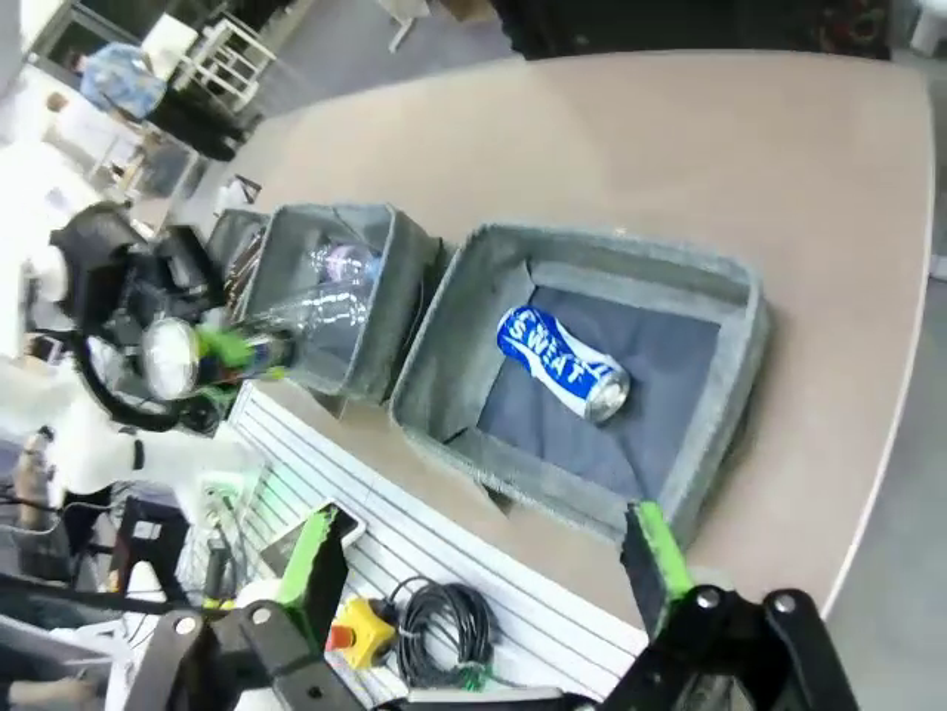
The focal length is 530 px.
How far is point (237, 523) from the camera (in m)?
0.971
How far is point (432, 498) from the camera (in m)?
0.544
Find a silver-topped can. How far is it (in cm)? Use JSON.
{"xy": [170, 357], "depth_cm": 30.6}
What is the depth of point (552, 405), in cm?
49.2
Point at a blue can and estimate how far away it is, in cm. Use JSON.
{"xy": [563, 360], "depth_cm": 44.3}
